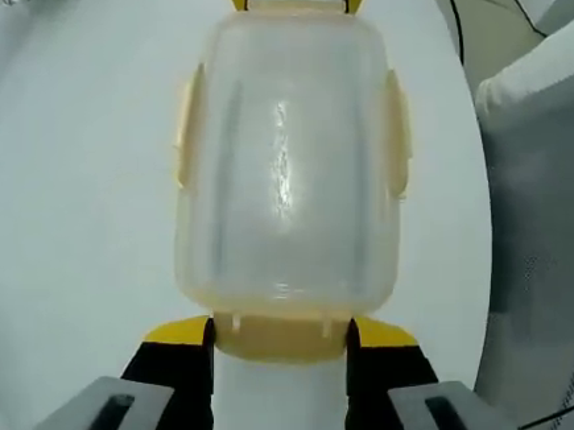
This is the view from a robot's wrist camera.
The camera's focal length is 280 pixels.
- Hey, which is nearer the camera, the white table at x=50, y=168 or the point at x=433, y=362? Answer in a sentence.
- Of the white table at x=50, y=168 and the point at x=433, y=362, the lower depth value goes to the point at x=433, y=362.
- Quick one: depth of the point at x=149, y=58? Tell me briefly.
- The point at x=149, y=58 lies at roughly 22.3cm from the camera.
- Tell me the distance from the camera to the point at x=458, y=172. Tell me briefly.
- The point at x=458, y=172 lies at roughly 20.2cm from the camera.
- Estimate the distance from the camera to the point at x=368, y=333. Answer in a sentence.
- The range from the camera to the point at x=368, y=333 is 9.5cm.
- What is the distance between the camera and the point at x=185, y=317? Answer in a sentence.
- Relative to the camera, the point at x=185, y=317 sits at a depth of 19.2cm.
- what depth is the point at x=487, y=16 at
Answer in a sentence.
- The picture puts the point at x=487, y=16 at a depth of 107.9cm.
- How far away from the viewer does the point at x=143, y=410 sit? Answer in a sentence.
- The estimated depth of the point at x=143, y=410 from the camera is 4.7cm.
